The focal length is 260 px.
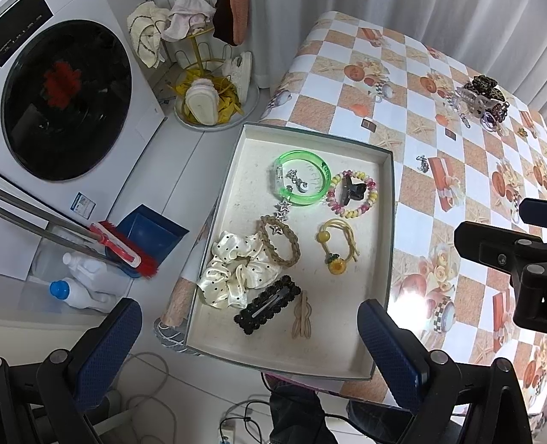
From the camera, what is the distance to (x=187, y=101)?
2.830 ft

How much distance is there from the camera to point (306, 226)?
0.33m

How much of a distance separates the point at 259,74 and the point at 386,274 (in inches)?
41.15

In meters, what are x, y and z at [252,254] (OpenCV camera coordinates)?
(-0.023, 0.036, 0.293)

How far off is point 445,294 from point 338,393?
197 mm

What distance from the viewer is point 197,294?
272mm

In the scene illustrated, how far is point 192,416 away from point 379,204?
0.89 m

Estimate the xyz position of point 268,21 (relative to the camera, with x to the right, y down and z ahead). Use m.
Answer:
(0.000, -0.717, 0.743)

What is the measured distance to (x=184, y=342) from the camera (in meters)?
0.25

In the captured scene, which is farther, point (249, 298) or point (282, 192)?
point (282, 192)

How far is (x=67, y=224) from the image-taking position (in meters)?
0.51

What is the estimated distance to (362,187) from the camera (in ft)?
1.06

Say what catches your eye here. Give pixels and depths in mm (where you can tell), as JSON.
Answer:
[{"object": "green bangle", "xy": [289, 156]}, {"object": "black clip", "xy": [268, 305], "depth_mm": 290}, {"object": "dotted white scrunchie", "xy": [229, 271], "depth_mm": 286}, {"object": "power strip", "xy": [229, 442], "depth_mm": 647}, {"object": "blue dustpan", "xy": [144, 245]}, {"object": "yellow hair tie", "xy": [337, 265]}]

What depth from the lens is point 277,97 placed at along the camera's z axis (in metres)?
0.41

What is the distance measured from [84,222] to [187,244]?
1.313ft

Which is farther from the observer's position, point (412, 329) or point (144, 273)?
point (144, 273)

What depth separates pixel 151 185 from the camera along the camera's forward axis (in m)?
0.98

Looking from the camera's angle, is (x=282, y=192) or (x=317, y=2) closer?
(x=282, y=192)
